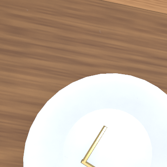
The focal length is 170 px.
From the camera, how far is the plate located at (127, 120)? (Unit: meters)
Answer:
about 0.200 m
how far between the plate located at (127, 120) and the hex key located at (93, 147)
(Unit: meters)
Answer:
about 0.052 m
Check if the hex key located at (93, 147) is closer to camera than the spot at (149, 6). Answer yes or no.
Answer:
yes
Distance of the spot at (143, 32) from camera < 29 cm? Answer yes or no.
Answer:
yes
